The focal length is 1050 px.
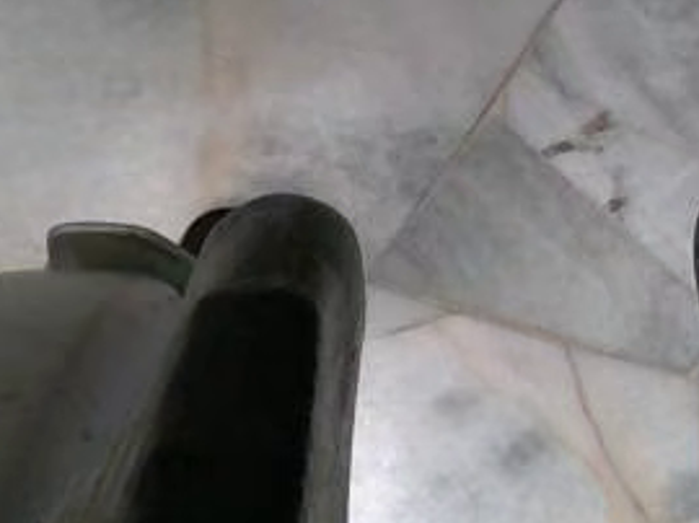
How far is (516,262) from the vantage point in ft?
2.152

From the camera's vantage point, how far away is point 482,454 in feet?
2.190

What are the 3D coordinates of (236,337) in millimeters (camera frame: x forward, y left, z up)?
(70, 7, -5)

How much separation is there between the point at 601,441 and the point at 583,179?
16.5 centimetres

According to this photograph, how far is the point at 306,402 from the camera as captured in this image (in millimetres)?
65

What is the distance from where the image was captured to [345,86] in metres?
0.637

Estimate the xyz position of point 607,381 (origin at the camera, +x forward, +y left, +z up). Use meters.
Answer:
(0.664, -0.162, -0.075)

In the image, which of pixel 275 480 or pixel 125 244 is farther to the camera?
pixel 125 244

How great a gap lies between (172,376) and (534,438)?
62.0 centimetres

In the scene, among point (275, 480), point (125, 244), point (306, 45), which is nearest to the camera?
point (275, 480)

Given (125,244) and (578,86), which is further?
(578,86)

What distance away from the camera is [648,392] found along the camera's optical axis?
66.5 cm

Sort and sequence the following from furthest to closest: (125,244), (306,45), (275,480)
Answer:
1. (306,45)
2. (125,244)
3. (275,480)

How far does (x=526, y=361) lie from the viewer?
26.07 inches

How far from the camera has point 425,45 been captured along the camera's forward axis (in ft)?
2.085

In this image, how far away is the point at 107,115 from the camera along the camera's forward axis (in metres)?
0.635

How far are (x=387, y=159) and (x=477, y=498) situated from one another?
8.64 inches

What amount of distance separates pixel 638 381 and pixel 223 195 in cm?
28.4

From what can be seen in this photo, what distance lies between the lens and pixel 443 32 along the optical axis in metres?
0.635

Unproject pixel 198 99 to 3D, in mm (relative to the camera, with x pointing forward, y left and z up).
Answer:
(636, 92, 99)

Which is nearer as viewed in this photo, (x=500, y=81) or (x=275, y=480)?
(x=275, y=480)

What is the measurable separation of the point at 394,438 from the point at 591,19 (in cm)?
28.9

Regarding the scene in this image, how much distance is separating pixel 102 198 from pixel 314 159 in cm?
13.0
